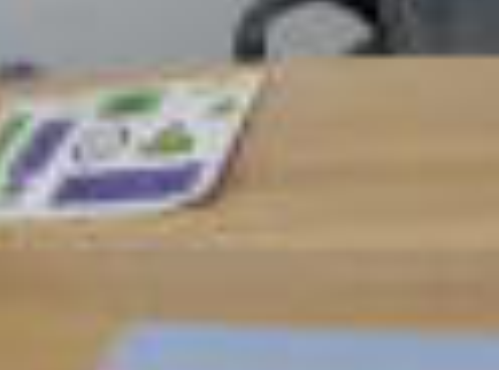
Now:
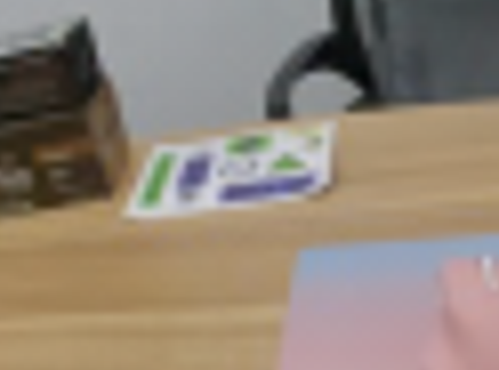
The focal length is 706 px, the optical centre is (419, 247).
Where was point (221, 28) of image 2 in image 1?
out of view
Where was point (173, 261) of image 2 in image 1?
out of view
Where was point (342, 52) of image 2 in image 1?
out of view
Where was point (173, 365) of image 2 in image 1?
out of view
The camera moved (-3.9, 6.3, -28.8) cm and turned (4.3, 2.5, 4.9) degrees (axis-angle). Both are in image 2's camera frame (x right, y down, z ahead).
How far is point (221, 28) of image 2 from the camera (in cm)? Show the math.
In image 1: out of view, so can't triangulate
Estimated depth ≈ 179.7 cm
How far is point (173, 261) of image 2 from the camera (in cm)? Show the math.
In image 1: out of view, so can't triangulate
Estimated depth ≈ 56.9 cm
